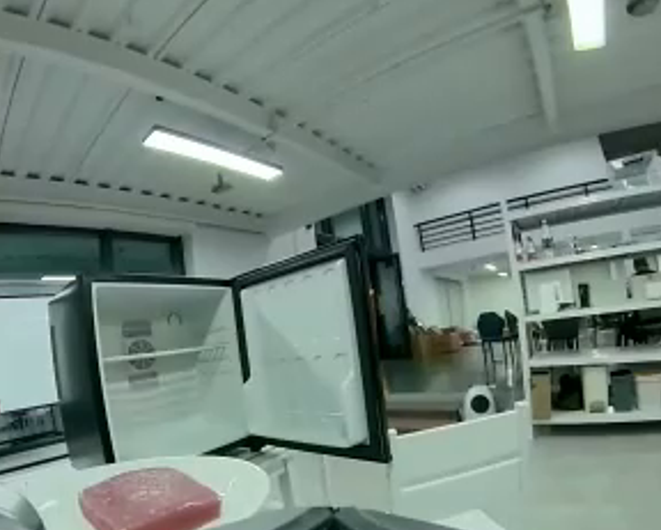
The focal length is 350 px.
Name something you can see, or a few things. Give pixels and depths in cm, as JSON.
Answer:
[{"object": "fridge", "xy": [157, 365], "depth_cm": 92.0}]

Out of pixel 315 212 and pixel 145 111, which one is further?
pixel 315 212

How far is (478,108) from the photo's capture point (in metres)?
3.04

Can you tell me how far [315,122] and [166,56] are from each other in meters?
1.39

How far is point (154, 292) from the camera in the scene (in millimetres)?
800

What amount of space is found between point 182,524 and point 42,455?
13.004 ft

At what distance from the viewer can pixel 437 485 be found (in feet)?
2.14

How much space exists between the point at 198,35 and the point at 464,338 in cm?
415.5

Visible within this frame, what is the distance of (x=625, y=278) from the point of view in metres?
2.26

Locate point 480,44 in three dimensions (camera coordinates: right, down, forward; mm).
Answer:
(1023, -1583, 2230)

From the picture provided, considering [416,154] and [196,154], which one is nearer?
[196,154]

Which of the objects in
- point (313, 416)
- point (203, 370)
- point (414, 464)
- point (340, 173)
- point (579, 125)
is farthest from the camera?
point (340, 173)

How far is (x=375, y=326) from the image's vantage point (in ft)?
2.19

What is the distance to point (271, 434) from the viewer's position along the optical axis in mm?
775

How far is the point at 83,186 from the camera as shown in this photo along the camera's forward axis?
3.35 metres

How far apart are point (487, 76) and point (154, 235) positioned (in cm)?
409.1

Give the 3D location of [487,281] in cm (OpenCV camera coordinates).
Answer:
(202.3, 15.6, 427.9)

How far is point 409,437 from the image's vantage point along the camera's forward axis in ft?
2.14
